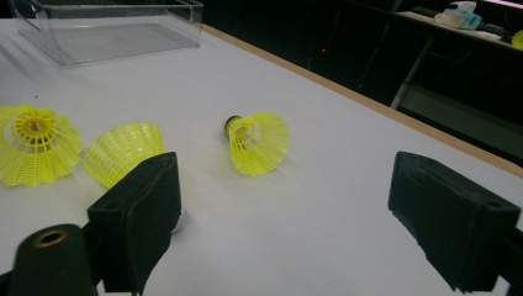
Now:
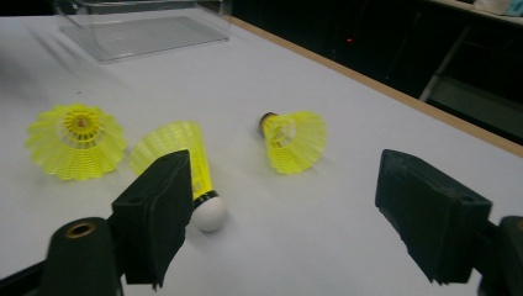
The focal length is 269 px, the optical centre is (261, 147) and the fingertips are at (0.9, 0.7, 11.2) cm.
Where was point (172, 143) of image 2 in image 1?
[128, 144]
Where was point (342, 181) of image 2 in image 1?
[307, 182]
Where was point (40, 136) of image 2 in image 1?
out of view
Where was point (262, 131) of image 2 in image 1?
[227, 134]
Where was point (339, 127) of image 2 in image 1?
[307, 130]
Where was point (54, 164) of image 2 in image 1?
[1, 169]
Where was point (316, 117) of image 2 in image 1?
[278, 119]
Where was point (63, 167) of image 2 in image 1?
[11, 172]
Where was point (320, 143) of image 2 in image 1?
[283, 145]
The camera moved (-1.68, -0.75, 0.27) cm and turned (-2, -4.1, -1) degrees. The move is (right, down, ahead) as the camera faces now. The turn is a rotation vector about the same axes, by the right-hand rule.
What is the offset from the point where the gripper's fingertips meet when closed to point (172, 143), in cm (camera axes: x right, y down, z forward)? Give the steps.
Match in image 1: (128, 144)
Lens distortion: small
Without the rotation = (128, 144) rotated by (2, 4.1, 1) degrees = (151, 133)
Parallax in x = 151 - 172 = -21 px
Pixels from centre = 151 - 261 = -110 px
Depth = (focal length * move right - pixels from centre * move ahead) / parallax = (269 * (-1.68) - (-110) * 0.27) / (-21) = (-451.92 - (-29.7)) / (-21) = -422.22 / (-21) = 20.1 cm
Right of the camera = (x - centre x) * depth / focal length = (172 - 261) * 20.1 / 269 = -6.7 cm
Down from the camera = (y - centre y) * depth / focal length = (143 - 147) * 20.1 / 269 = -0.3 cm
Offset = (right, down, depth) - fingertips = (-6.7, -0.3, 20.1) - (0.9, 0.7, 11.2) = (-7.6, -1.0, 8.9) cm
Between the fingers? no
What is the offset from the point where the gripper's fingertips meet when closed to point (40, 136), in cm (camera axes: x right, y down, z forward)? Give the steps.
Match in image 1: out of view, so can't triangulate
Estimated depth: about 19.9 cm
Right of the camera: about -16.5 cm
Down from the camera: about -0.9 cm
Offset = (right, down, depth) - fingertips = (-16.5, -0.9, 19.9) - (0.9, 0.7, 11.2) = (-17.4, -1.6, 8.7) cm
Between the fingers? no
